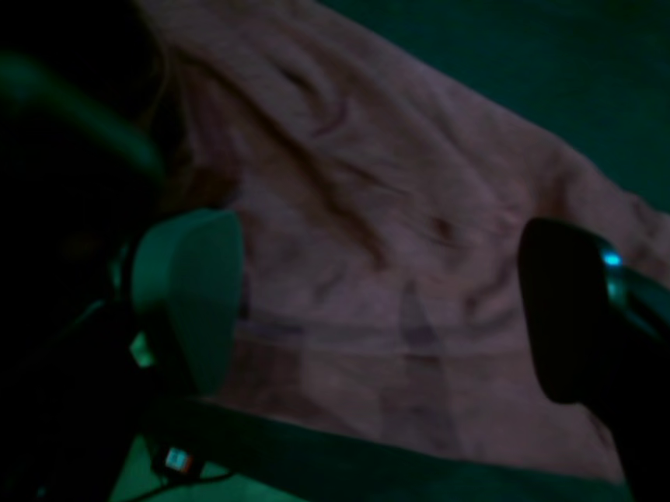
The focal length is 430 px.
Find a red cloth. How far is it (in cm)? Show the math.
Location: (392, 177)
Edges: (349, 435), (440, 74)
Size in the image = sqrt((440 - 349)^2 + (435 - 74)^2) = 372 px
Real size: about 18.3 cm
Depth = focal length * real size / size in the image = 430 * 18.3 / 372 = 21.2 cm
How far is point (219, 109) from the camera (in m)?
0.195
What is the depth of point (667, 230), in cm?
20.5
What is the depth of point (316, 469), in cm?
22.0
